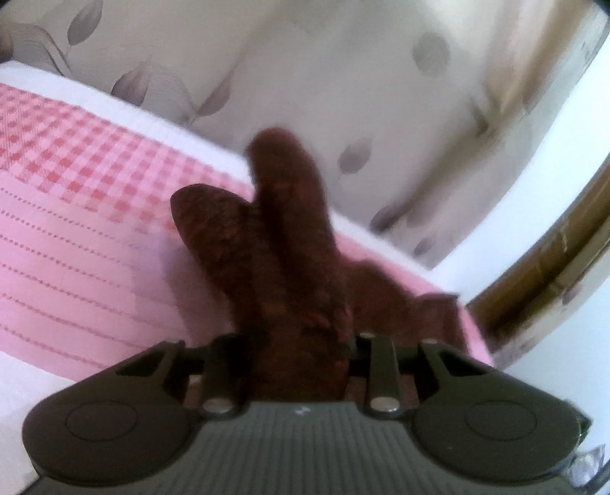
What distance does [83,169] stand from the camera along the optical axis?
0.196m

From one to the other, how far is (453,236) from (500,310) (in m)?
0.698

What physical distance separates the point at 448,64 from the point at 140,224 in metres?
0.487

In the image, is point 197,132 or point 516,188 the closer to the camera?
point 197,132

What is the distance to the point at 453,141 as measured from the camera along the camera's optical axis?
0.458 m

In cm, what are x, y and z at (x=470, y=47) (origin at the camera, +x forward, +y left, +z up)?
(31.7, -28.1, 34.5)

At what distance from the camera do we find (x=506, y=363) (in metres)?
1.157

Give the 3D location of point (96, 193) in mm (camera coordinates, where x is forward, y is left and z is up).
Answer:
(195, 175, 53)

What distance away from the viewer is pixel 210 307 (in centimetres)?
21.0

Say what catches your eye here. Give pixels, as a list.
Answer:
- white bed (23,381)

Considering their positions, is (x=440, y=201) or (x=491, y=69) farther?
(x=440, y=201)

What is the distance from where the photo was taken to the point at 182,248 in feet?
0.742

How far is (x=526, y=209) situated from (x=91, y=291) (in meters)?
0.924

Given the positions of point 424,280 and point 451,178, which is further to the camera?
point 424,280

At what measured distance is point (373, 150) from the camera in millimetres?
459

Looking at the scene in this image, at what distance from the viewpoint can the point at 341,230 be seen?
480 mm

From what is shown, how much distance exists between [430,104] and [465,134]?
0.361 ft

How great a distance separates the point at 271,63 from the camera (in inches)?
12.31
